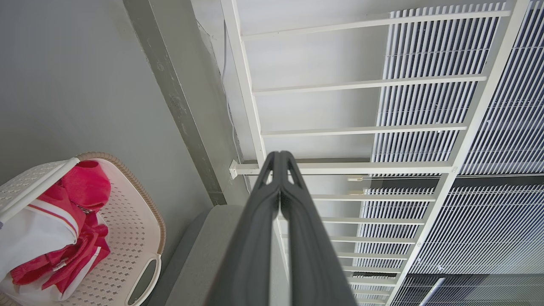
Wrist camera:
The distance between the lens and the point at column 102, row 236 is 17 inches.
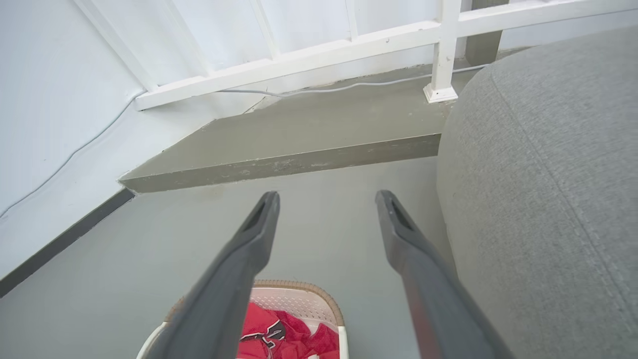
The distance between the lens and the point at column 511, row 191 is 8 inches.
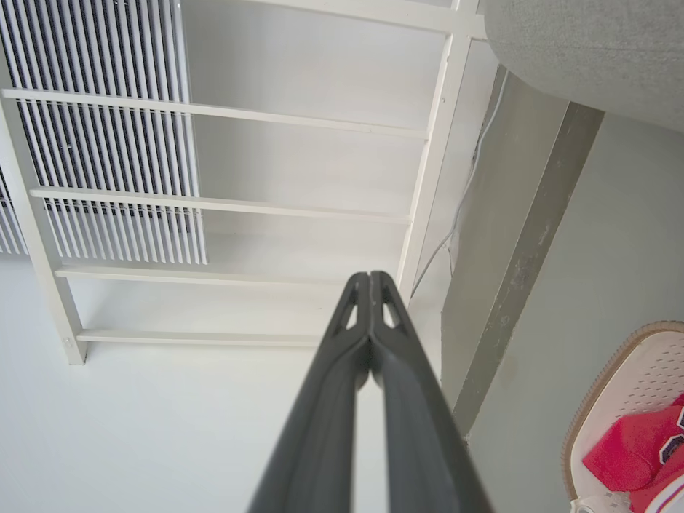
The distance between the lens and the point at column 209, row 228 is 42 inches.
